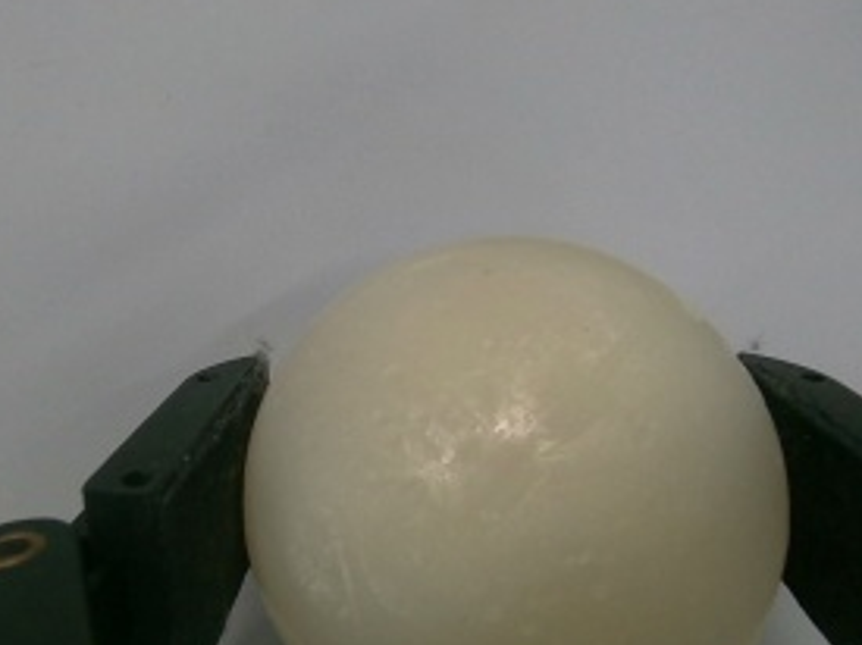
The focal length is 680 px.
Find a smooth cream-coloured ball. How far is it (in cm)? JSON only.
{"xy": [515, 477], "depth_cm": 6.8}
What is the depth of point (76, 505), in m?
0.108
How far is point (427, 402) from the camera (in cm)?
7.2
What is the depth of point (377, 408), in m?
0.073
